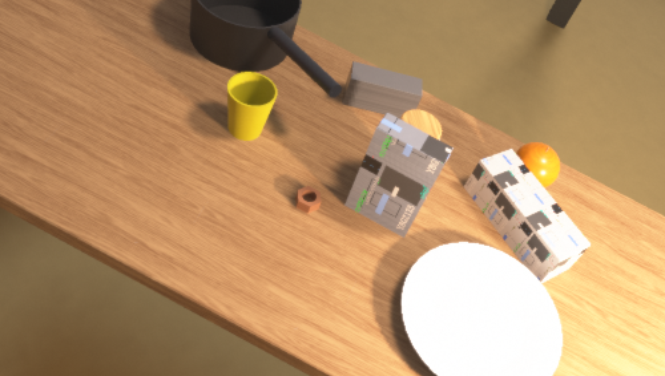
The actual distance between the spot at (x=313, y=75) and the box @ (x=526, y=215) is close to 36.8 cm.
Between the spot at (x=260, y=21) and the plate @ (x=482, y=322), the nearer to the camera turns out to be the plate @ (x=482, y=322).
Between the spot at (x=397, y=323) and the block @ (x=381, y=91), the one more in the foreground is the spot at (x=397, y=323).
